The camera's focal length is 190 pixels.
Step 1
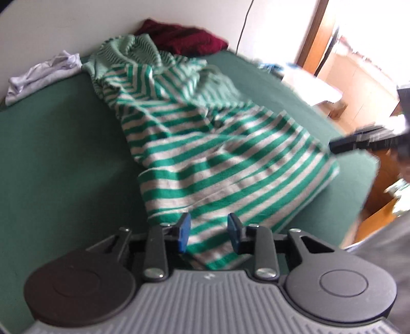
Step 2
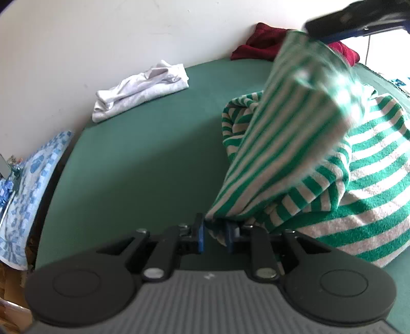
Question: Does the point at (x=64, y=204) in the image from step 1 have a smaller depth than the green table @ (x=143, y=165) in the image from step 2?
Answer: yes

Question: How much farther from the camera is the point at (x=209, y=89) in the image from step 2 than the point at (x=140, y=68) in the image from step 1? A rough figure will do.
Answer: 62 mm

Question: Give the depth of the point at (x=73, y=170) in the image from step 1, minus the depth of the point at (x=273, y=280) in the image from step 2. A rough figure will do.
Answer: 137 mm

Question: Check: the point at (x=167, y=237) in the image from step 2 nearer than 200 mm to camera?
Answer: yes

